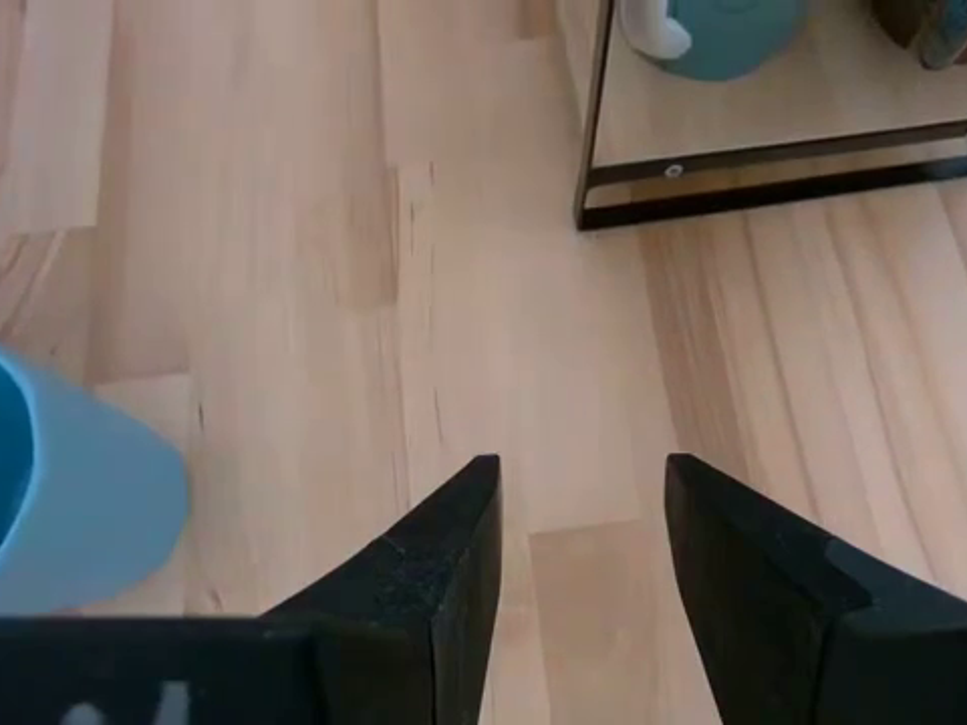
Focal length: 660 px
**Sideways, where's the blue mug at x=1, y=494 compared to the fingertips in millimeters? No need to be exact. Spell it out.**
Left: two hundred twenty millimetres.

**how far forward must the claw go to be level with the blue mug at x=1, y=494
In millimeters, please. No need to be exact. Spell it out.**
One hundred twenty-five millimetres.

